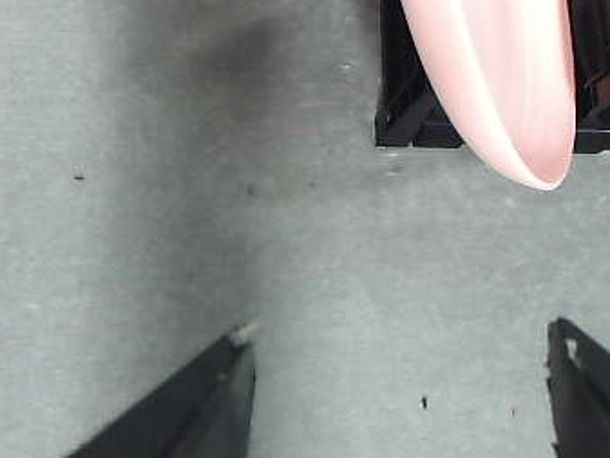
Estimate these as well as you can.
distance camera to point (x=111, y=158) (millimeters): 374
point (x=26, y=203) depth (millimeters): 366
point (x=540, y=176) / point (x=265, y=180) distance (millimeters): 132
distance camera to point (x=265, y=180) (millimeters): 383
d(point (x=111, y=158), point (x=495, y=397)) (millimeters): 204
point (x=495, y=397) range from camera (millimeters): 381
